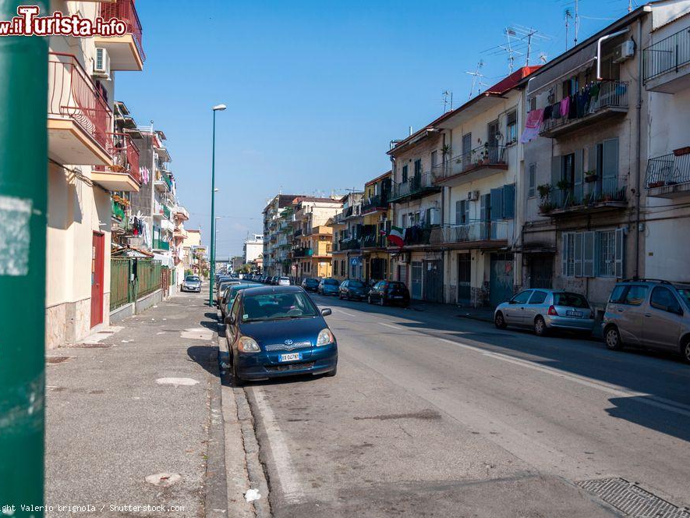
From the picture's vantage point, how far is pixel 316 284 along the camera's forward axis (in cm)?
6203

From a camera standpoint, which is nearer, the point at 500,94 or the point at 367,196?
the point at 500,94

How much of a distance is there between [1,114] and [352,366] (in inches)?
411

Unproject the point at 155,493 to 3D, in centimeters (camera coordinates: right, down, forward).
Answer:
(-149, 185, 486)

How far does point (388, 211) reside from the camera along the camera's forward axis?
51502mm

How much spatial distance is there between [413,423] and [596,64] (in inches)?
825

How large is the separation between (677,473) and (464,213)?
3186 centimetres

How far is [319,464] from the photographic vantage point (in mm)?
5810

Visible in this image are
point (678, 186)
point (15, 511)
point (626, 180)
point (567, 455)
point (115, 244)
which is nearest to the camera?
point (15, 511)

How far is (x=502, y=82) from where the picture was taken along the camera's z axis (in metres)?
33.4

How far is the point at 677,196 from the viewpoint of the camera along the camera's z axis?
64.4ft

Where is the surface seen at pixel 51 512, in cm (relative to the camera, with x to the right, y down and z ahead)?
(-207, 178, 434)

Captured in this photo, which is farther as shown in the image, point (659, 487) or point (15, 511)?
point (659, 487)

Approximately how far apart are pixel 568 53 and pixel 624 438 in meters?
23.0

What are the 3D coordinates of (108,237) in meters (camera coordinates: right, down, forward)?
(-7.17, -0.65, 18.72)

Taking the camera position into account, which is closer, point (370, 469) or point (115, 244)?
point (370, 469)

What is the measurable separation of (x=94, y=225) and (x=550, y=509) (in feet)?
49.0

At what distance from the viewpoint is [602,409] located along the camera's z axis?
7846 millimetres

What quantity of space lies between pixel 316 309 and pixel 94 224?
8318mm

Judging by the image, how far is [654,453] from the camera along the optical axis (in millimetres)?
5910

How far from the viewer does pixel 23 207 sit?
5.52 ft

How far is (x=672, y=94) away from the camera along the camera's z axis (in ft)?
66.4

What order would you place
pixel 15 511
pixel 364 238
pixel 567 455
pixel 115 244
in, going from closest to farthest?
pixel 15 511
pixel 567 455
pixel 115 244
pixel 364 238
